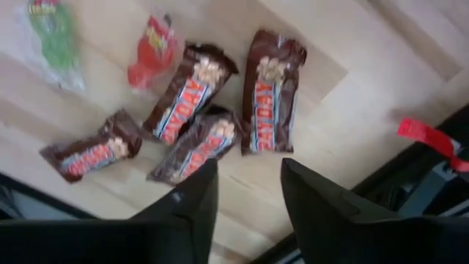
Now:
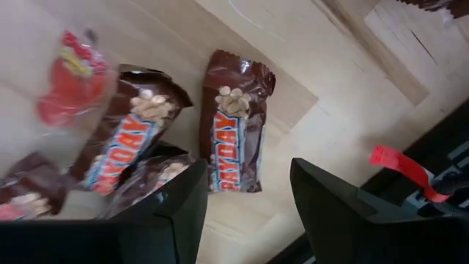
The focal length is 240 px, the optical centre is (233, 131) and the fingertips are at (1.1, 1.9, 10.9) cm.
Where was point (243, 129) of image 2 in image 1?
[278, 93]
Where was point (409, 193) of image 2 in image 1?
[434, 164]
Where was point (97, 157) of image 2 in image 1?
[166, 111]
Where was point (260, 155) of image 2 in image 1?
[292, 119]
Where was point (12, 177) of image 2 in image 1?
[107, 125]
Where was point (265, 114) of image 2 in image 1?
[297, 81]
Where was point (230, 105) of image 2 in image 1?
[268, 73]
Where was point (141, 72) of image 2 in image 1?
[201, 45]
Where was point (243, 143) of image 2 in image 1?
[278, 105]
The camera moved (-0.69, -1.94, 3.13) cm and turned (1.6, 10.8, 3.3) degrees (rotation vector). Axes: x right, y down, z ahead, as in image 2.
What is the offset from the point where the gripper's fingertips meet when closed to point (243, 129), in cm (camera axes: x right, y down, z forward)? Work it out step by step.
Same point in image 1: (278, 93)
Lens distortion: small
Without the rotation = (278, 93) rotated by (-1.6, -10.8, -3.3) degrees = (230, 99)
Shift in y = 99 - 129 = -30 px
Pixels from centre = 99 - 131 = -32 px
Depth = (focal length · move down - pixels from centre · move ahead) / shift = (240 · (-1.94) - (-32) · 3.13) / (-30) = (-465.6 - (-100.16)) / (-30) = -365.44 / (-30) = 12.2 cm
Right of the camera = (x - centre x) · depth / focal length = (243 - 233) · 12.2 / 240 = 0.5 cm
Down from the camera = (y - centre y) · depth / focal length = (129 - 131) · 12.2 / 240 = -0.1 cm
From the fingertips = (right, down, depth) - fingertips = (0.5, -0.1, 12.2) - (1.1, 1.9, 10.9) = (-0.6, -2.0, 1.3) cm
Would closing now pinch that exact spot? no
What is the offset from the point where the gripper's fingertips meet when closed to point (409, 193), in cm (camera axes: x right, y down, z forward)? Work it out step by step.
Same point in image 1: (434, 164)
Lens distortion: small
Without the rotation = (434, 164) rotated by (-1.6, -10.8, -3.3) degrees = (369, 157)
Shift in x = 369 - 409 = -40 px
Pixels from centre = 369 - 233 = 136 px
Depth = (focal length · move right - pixels from centre · move ahead) / shift = (240 · (-0.69) - 136 · 3.13) / (-40) = (-165.6 - 425.68) / (-40) = -591.28 / (-40) = 14.8 cm
Right of the camera ≈ 11.0 cm
Down from the camera ≈ 3.9 cm
From the fingertips = (right, down, depth) - fingertips = (11.0, 3.9, 14.8) - (1.1, 1.9, 10.9) = (9.9, 2.0, 3.9) cm
Would closing now pinch that exact spot? no
